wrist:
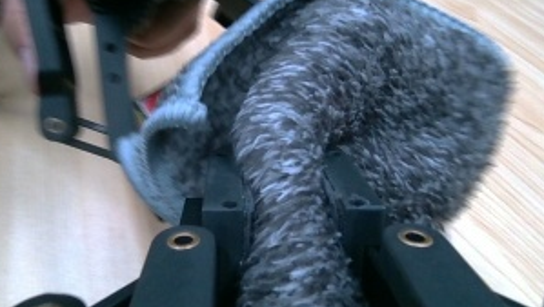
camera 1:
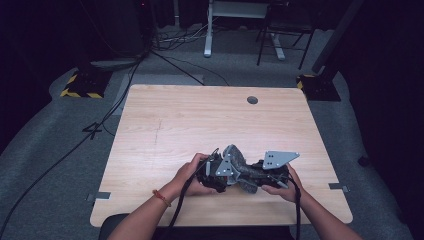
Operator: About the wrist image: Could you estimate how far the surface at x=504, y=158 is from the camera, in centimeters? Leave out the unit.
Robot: 26.2
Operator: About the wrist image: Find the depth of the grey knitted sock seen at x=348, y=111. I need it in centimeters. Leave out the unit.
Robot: 9.8
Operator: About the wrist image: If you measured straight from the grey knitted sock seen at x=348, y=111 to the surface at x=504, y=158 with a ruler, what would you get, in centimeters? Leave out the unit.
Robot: 20.9
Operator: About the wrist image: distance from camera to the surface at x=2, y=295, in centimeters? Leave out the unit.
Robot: 17.6
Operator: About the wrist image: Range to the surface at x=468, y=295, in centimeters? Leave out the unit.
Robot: 5.9
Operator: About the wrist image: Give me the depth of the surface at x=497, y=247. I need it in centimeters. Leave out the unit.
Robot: 21.8
